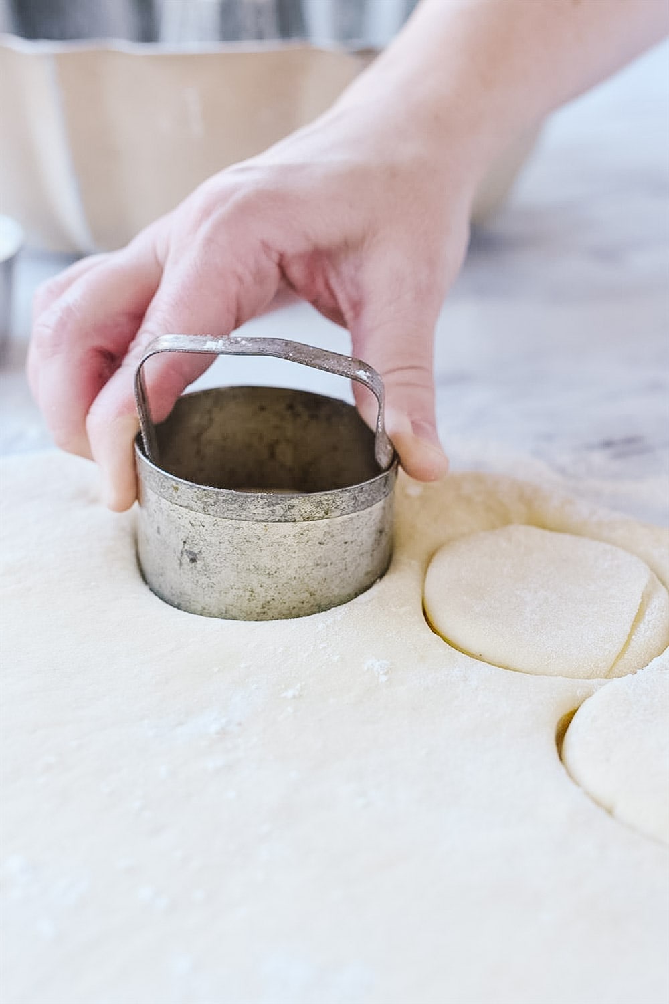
Question: How far from the camera would you say the metal handle strap near (x=271, y=350) is? Answer in a sentence.
Answer: The depth is 336 mm.

Question: What's the real length of the metal handle strap near (x=271, y=350), longest dimension? Tell me briefly.
Answer: Around 59 mm long.

